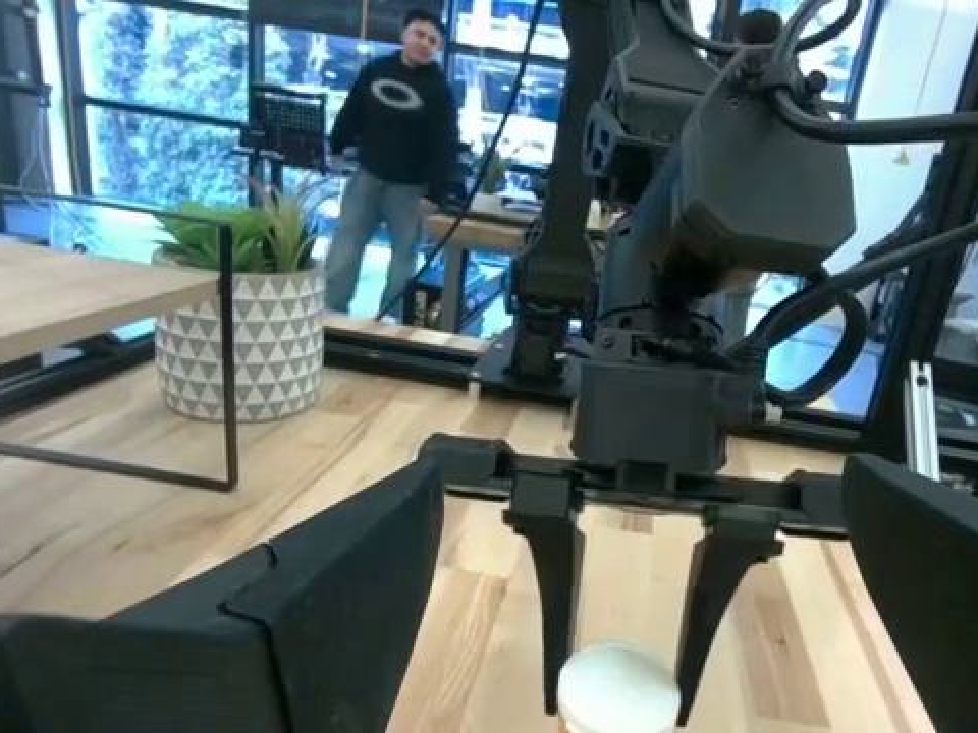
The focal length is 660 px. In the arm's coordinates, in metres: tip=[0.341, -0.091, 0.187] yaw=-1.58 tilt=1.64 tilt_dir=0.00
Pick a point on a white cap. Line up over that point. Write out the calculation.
White cap: pixel (618, 691)
Going straight down, the gripper lands: below the image
Gap right in the image ~ 0.026 m
Gap up in the image ~ 0.097 m
Image right, in the arm's axes = (cos(yaw), sin(yaw)) = (cos(-1.58), sin(-1.58)) = (-0.009, -1.000)
Image up, in the arm's axes = (-sin(yaw), cos(yaw)) = (1.000, -0.009)
Move = gap right * image right + gap up * image up = 0.026 * (-0.009, -1.000) + 0.097 * (1.000, -0.009) = (0.097, -0.027) m
New position = tip + move = (0.341, -0.091) + (0.097, -0.027) = (0.438, -0.118) m
Length of the move = sqrt(0.097**2 + (-0.027)**2) = 0.101 m
Lined up before moving (within 0.02 m)? 0.101 >= 0.02, so no
